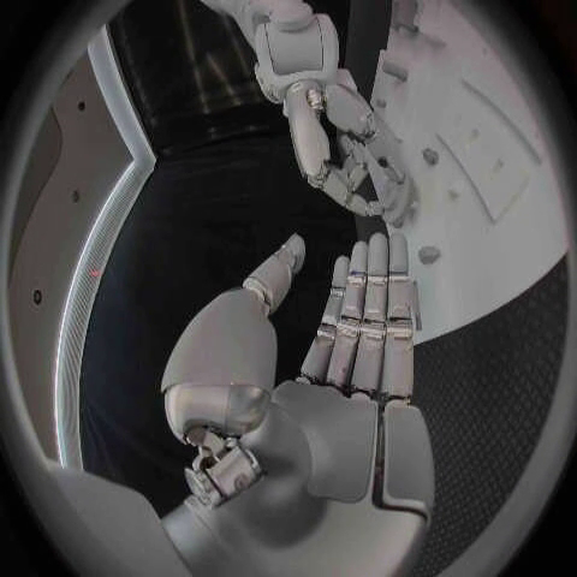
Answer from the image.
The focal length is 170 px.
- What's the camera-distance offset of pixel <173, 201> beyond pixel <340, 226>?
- About 6.7 in.
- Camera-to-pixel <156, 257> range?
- About 31.3 in.
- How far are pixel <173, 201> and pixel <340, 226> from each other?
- About 47.3 in.
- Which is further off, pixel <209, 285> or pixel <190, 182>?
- Pixel <190, 182>.
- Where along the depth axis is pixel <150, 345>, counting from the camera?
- About 23.6 in.
